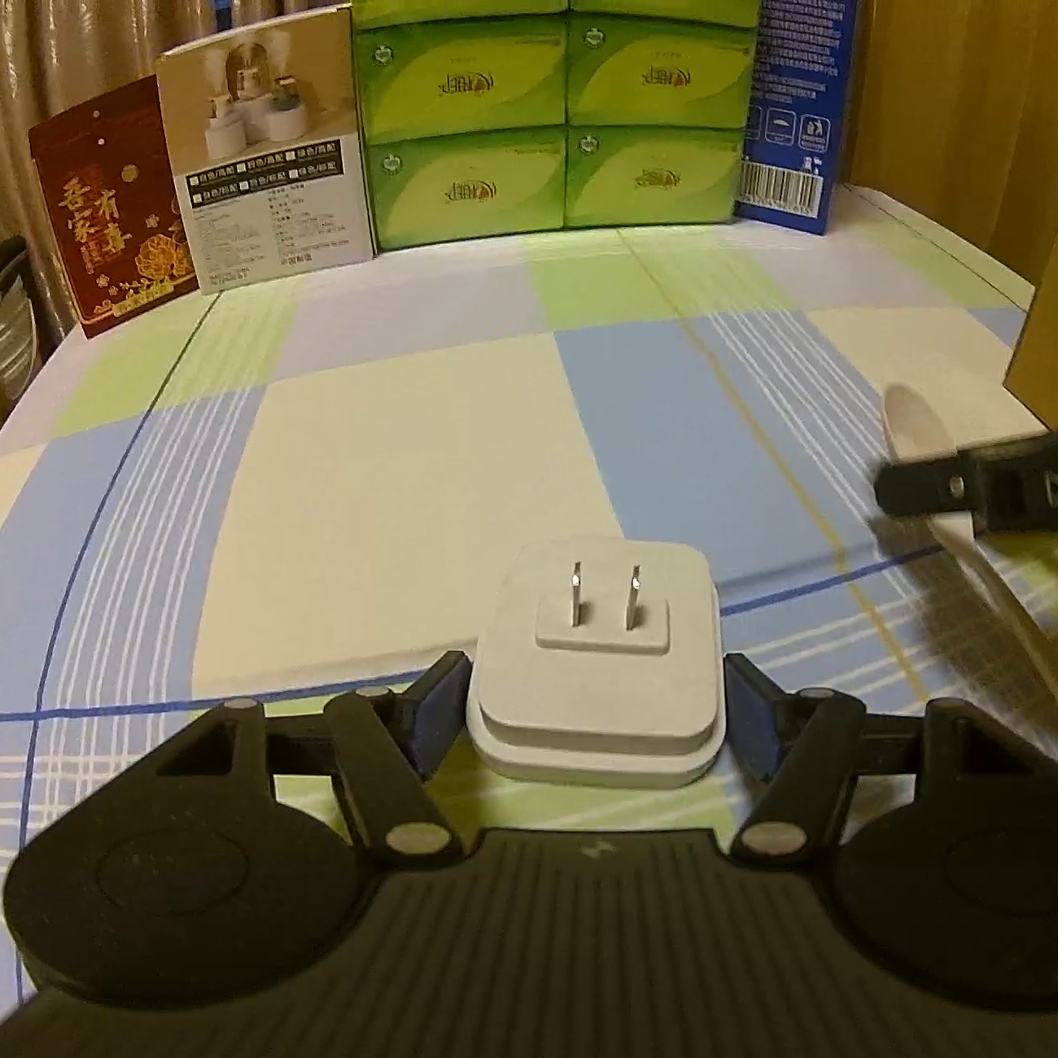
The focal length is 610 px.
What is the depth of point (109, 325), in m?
0.317
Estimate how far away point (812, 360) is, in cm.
28.7
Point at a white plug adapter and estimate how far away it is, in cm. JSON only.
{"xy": [600, 651], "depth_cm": 13.4}
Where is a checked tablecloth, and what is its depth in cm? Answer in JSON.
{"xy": [414, 455], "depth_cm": 22.8}
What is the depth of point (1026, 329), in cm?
25.6
